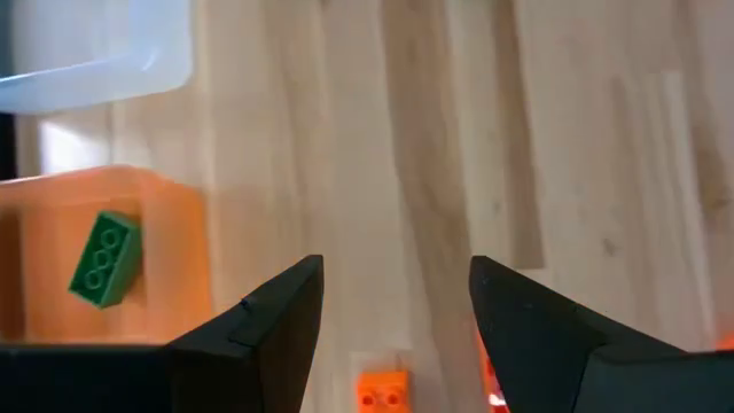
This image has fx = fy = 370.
<question>Against the orange block at (382, 394), is the green block at (106, 258) positioned right or left in this shot?</question>
<answer>left</answer>
<question>relative to the orange block at (382, 394), is the green block at (106, 258) down or up in the photo</question>
<answer>up</answer>
